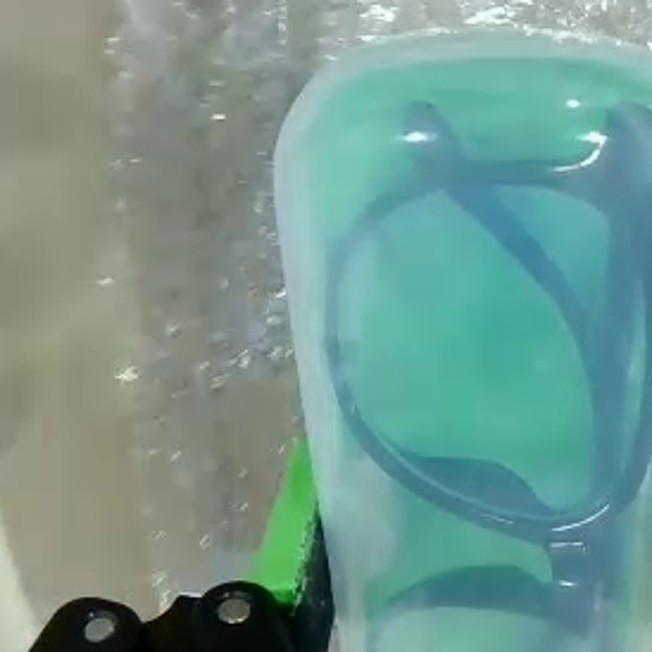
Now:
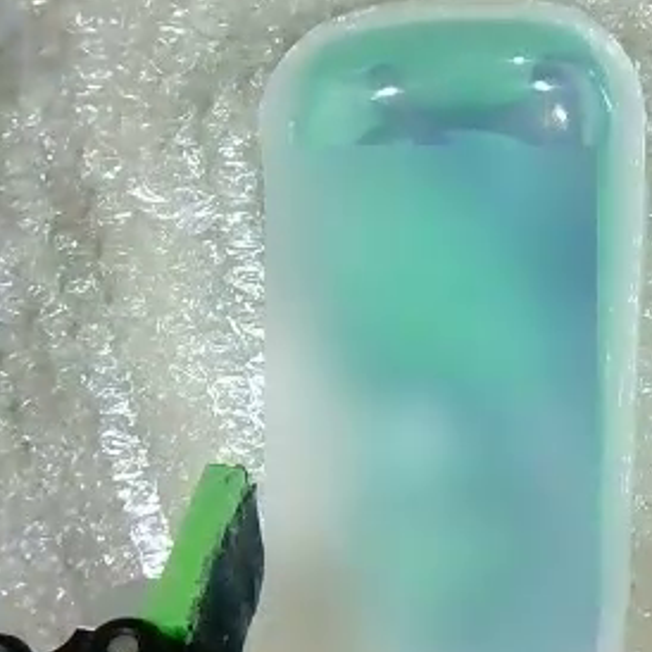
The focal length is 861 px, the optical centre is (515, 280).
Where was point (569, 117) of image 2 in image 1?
moved
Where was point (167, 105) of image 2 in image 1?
hidden
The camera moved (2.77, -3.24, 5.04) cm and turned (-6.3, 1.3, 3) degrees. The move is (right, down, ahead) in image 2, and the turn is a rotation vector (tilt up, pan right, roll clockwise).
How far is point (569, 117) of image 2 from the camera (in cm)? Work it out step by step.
Match in image 1: it moved, so can't triangulate
Estimated depth ≈ 12.3 cm
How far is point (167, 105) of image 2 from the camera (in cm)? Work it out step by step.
Match in image 1: hidden, so can't triangulate
Estimated depth ≈ 15.1 cm
